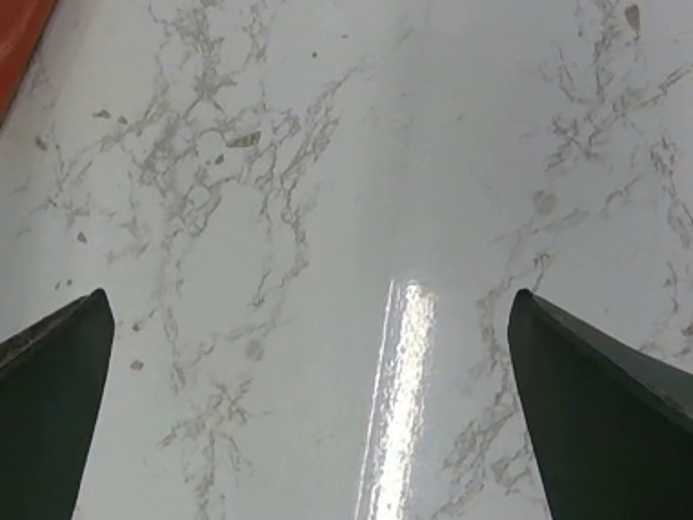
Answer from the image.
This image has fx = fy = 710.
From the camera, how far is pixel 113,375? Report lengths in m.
In camera coordinates, pixel 113,375 has a depth of 0.488 meters.
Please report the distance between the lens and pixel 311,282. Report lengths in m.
In this image, the depth of pixel 311,282 is roughly 0.432 meters.
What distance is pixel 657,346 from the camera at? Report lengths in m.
Relative to the camera, pixel 657,346 sits at a depth of 0.355 meters.
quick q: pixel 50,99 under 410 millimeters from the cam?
no
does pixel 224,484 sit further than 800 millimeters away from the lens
no
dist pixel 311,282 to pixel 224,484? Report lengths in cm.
A string stretched from pixel 311,282 to pixel 224,484 would measure 13.8 centimeters.
